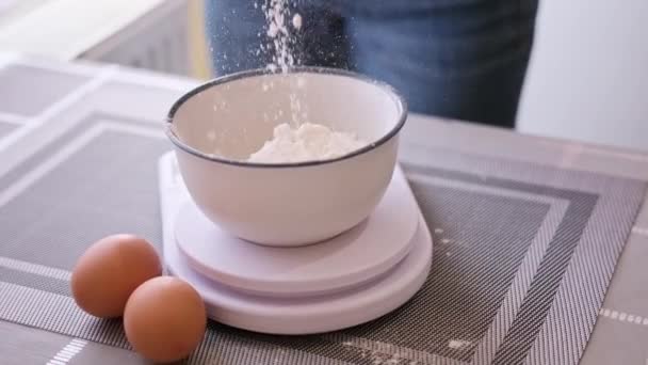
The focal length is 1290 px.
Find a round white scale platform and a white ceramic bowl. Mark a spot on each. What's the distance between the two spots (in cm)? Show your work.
Round white scale platform: at (303, 270), depth ≈ 78.4 cm
White ceramic bowl: at (286, 187), depth ≈ 75.8 cm
Gap in the image plane ≈ 5.2 cm
Depth gap = 78.4 - 75.8 = 2.6 cm
Total distance = √(gap in the image plane² + depth gap²) = √(5.2² + 2.6²) = 5.8 cm
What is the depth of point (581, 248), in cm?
85.6
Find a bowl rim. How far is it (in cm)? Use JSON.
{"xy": [289, 70], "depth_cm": 86.7}
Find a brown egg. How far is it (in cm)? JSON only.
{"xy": [113, 273], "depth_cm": 77.0}
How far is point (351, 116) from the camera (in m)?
0.866
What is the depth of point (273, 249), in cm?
80.5
